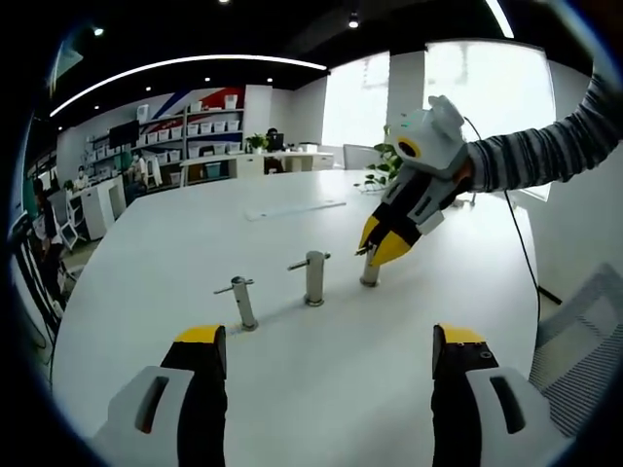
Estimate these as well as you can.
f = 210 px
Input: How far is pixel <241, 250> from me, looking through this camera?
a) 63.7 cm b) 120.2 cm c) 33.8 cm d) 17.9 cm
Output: c
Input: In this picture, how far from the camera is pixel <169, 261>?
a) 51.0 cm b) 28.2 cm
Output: b
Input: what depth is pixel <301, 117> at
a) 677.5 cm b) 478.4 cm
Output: b
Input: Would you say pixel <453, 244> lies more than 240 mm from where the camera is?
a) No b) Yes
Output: b
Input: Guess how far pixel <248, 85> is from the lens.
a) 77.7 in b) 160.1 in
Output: b
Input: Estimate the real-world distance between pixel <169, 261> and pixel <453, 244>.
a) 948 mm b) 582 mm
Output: b
